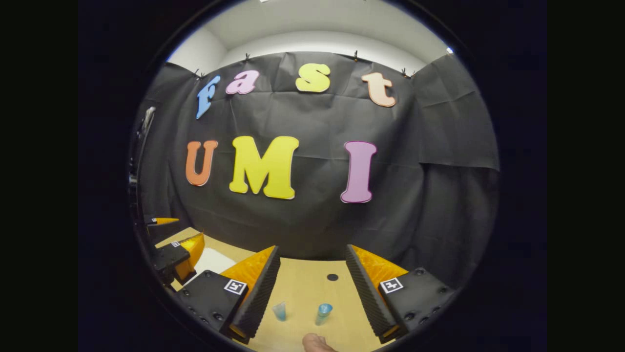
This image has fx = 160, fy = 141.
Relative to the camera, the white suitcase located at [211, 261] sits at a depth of 0.622 metres.
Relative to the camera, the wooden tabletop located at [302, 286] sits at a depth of 0.557 metres.
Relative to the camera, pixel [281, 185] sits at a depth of 0.747 metres.
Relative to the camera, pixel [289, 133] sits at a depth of 0.715 metres.
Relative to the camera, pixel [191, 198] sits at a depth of 0.834 metres.
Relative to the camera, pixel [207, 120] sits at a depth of 0.769 metres.
